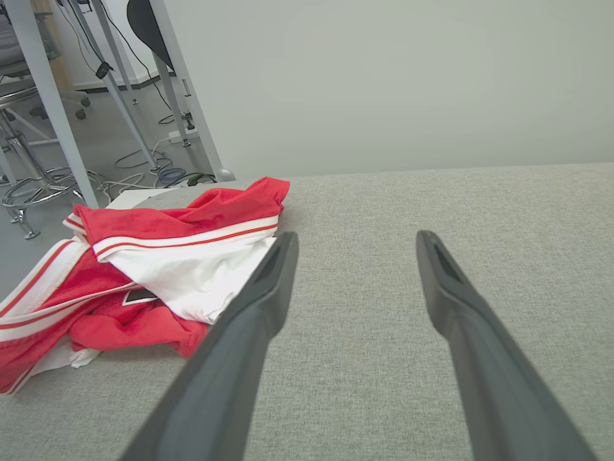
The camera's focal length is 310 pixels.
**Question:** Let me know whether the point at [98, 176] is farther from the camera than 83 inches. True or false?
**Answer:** false

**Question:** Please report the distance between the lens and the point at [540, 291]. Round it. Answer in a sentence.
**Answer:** Measured from the camera, the point at [540, 291] is 9 inches away.

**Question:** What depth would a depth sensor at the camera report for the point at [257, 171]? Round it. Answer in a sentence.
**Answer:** The range from the camera to the point at [257, 171] is 31 inches.

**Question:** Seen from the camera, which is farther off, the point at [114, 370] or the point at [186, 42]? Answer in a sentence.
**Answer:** For the point at [114, 370] versus the point at [186, 42], the deeper object is the point at [186, 42].

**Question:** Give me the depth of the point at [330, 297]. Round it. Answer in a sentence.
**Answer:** The distance from the camera to the point at [330, 297] is 11 inches.

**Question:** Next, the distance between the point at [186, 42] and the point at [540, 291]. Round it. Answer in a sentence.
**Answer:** The actual distance between the point at [186, 42] and the point at [540, 291] is close to 28 inches.

